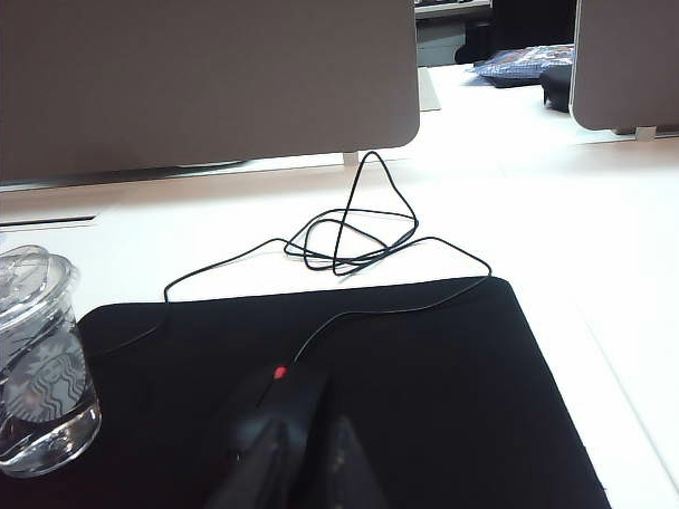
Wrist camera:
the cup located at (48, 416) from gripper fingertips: 25.1 cm
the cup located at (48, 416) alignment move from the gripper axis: left by 16.4 cm, down by 14.7 cm
